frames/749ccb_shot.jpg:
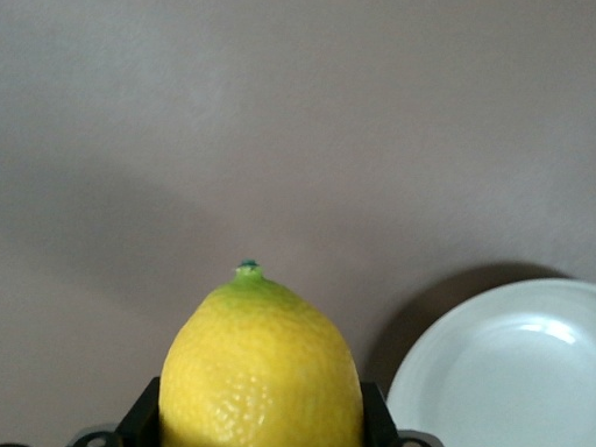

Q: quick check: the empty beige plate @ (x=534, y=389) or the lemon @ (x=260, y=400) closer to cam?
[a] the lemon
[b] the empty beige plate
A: a
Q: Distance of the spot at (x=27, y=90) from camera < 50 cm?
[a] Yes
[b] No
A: a
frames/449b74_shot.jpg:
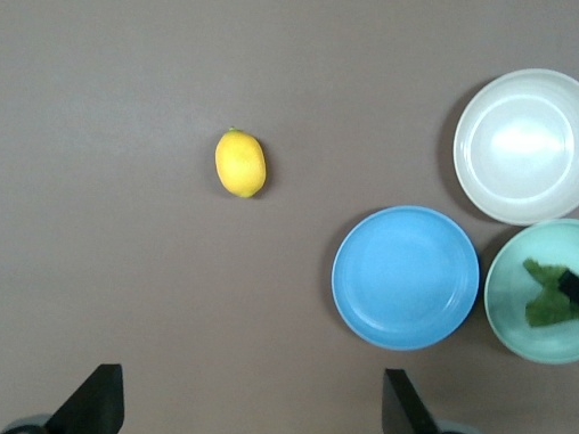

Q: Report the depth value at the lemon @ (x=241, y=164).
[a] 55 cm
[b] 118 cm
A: a
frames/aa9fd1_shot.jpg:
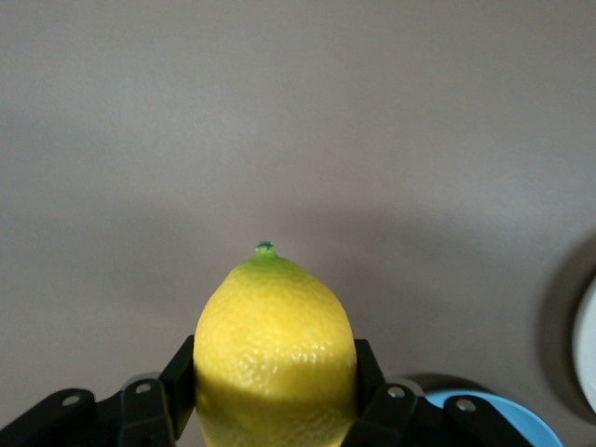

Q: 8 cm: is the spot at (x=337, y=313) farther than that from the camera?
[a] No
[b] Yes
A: b
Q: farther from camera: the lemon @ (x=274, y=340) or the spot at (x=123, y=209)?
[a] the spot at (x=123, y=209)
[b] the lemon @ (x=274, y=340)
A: a
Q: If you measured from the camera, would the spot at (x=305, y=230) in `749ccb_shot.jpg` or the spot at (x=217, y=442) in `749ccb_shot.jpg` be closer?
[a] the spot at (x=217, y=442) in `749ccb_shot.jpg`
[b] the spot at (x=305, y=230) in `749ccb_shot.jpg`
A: a
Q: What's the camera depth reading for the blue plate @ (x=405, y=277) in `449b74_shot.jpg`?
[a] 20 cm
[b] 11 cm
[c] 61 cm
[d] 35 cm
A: c
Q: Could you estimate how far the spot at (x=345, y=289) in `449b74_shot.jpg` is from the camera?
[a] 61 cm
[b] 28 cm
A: a
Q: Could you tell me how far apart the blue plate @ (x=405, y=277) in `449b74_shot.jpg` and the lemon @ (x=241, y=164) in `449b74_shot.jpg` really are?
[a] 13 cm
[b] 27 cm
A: b
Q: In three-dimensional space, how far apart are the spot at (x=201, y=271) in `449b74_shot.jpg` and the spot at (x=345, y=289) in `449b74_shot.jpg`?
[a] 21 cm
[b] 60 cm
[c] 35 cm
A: a
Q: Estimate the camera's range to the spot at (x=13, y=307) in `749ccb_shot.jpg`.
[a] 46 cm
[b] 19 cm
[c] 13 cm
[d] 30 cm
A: d
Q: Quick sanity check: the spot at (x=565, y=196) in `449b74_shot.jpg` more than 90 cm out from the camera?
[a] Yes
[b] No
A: b
